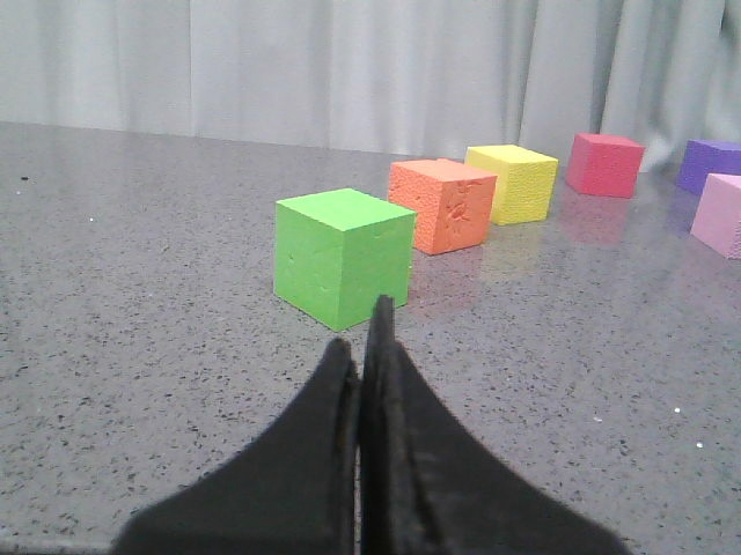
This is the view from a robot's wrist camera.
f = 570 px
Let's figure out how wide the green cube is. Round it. 3 inches
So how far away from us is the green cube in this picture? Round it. 12 inches
